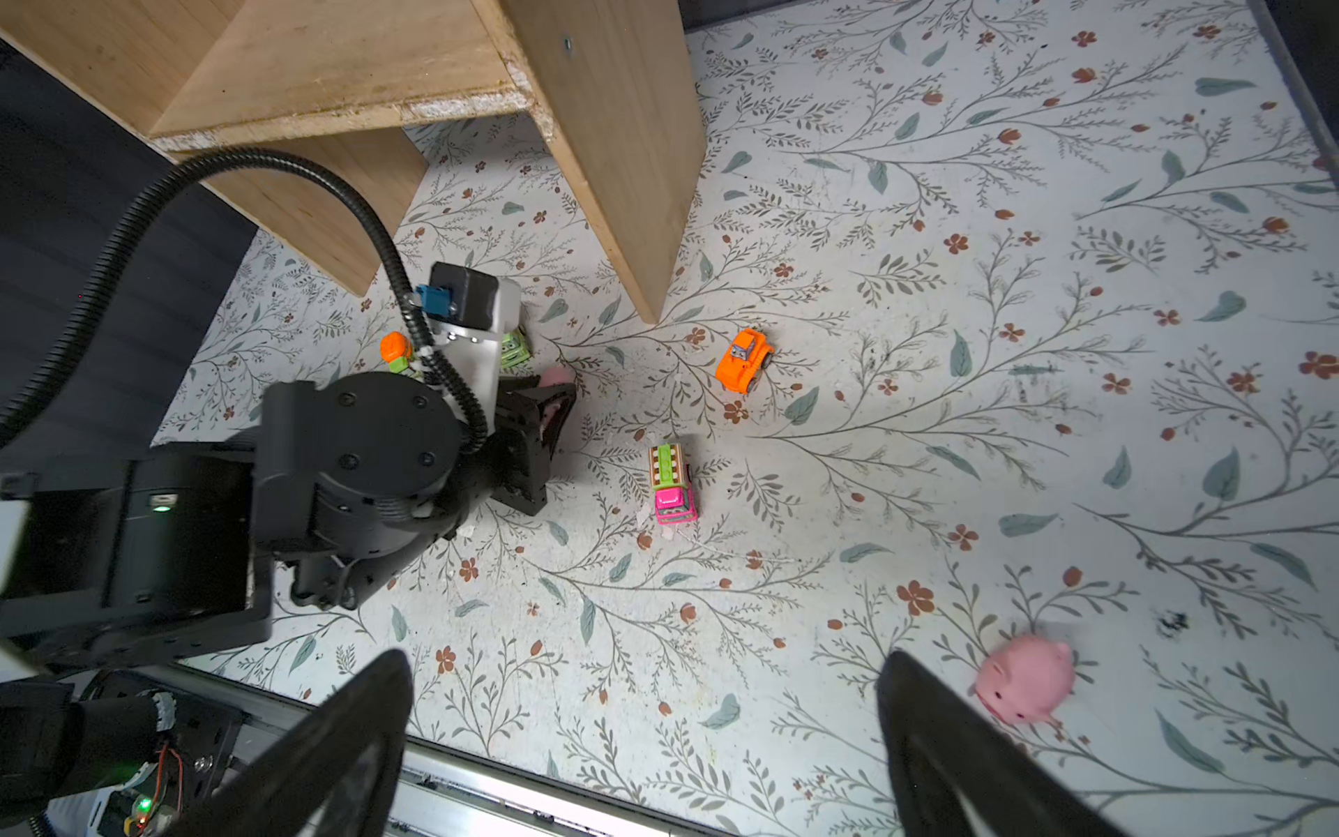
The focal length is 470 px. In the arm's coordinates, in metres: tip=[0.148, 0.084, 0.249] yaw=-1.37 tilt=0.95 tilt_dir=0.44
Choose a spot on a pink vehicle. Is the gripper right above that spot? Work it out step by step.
Pink vehicle: pixel (676, 503)
Going straight down, the gripper lands at: (760, 652)
Gap right in the picture: about -0.044 m
Gap up in the picture: about 0.088 m
Picture right, in the arm's axes = (cos(yaw), sin(yaw)) = (cos(-1.37), sin(-1.37)) = (0.199, -0.980)
Picture up, in the arm's axes = (-sin(yaw), cos(yaw)) = (0.980, 0.199)
Move = gap right * picture right + gap up * picture up = -0.044 * (0.199, -0.980) + 0.088 * (0.980, 0.199) = (0.077, 0.061) m
Target = tip + move = (0.148, 0.084) + (0.077, 0.061) = (0.225, 0.145) m
Length of the move = sqrt(0.077^2 + 0.061^2) = 0.098 m
Lined up (within 0.02 m)? 0.098 >= 0.02, so no
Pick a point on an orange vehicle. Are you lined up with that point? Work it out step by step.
Orange vehicle: pixel (746, 358)
Going straight down, the gripper lands at: (760, 652)
Gap right in the picture: about 0.014 m (measured parallel to the ground, though from here the point appears left of the landing spot)
Gap up in the picture: about 0.186 m
Picture right, in the arm's axes = (cos(yaw), sin(yaw)) = (cos(-1.37), sin(-1.37)) = (0.199, -0.980)
Picture up, in the arm's axes = (-sin(yaw), cos(yaw)) = (0.980, 0.199)
Move = gap right * picture right + gap up * picture up = 0.014 * (0.199, -0.980) + 0.186 * (0.980, 0.199) = (0.185, 0.023) m
Target = tip + move = (0.148, 0.084) + (0.185, 0.023) = (0.333, 0.107) m
Length of the move = sqrt(0.185^2 + 0.023^2) = 0.186 m
Lined up (within 0.02 m)? 0.186 >= 0.02, so no
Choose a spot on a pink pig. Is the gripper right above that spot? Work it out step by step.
Pink pig: pixel (1025, 681)
Going straight down, the gripper lands at: (760, 652)
Gap right in the picture: about 0.134 m
Gap up in the picture: about -0.013 m
Picture right, in the arm's axes = (cos(yaw), sin(yaw)) = (cos(-1.37), sin(-1.37)) = (0.199, -0.980)
Picture up, in the arm's axes = (-sin(yaw), cos(yaw)) = (0.980, 0.199)
Move = gap right * picture right + gap up * picture up = 0.134 * (0.199, -0.980) + (-0.013) * (0.980, 0.199) = (0.014, -0.134) m
Target = tip + move = (0.148, 0.084) + (0.014, -0.134) = (0.162, -0.050) m
Length of the move = sqrt(0.014^2 + (-0.134)^2) = 0.135 m
Lined up (within 0.02 m)? 0.135 >= 0.02, so no
